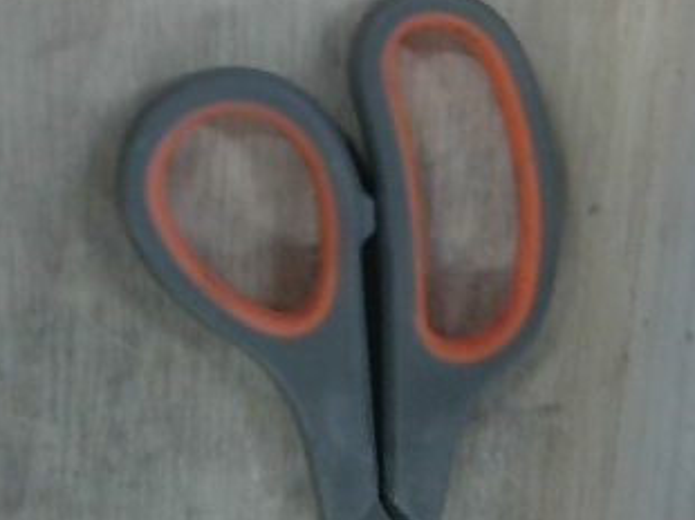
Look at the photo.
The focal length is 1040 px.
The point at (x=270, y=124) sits 18.7 cm from the camera.
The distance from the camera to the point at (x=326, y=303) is 18.7 cm.
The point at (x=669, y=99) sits 19.4 cm from the camera.
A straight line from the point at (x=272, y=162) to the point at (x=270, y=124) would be 0.7 cm long.
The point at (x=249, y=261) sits 19.3 cm from the camera.
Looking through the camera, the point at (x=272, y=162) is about 18.9 cm away.
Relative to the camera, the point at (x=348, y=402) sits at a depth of 19.2 cm.
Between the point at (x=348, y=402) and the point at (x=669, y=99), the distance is 8.3 cm.
